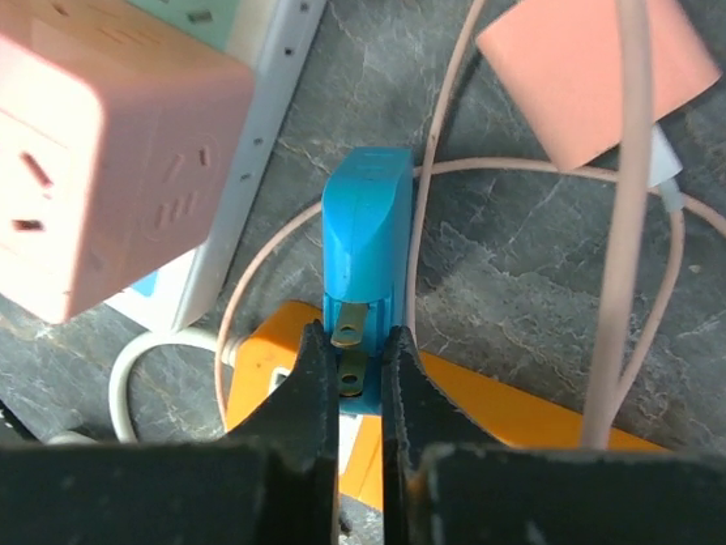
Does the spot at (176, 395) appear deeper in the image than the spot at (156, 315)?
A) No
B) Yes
B
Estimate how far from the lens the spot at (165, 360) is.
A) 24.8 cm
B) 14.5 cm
A
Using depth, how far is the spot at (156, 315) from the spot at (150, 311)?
0.2 cm
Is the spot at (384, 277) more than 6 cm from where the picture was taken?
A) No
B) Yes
B
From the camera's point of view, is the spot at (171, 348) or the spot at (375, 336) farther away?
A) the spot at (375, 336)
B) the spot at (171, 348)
B
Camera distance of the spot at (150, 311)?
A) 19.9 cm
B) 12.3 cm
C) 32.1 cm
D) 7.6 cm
A
